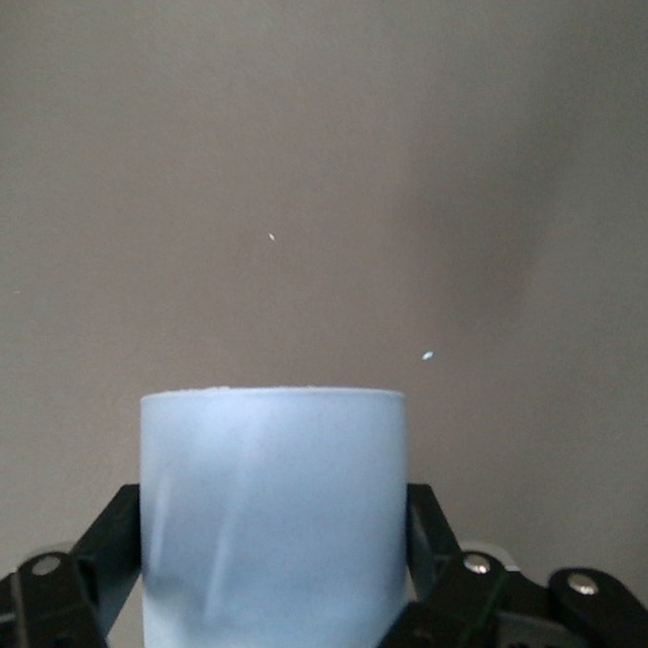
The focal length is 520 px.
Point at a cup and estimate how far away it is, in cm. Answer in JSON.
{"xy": [274, 486], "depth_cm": 11.4}
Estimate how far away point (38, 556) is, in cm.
11.2
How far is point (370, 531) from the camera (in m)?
0.120
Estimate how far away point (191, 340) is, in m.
0.410
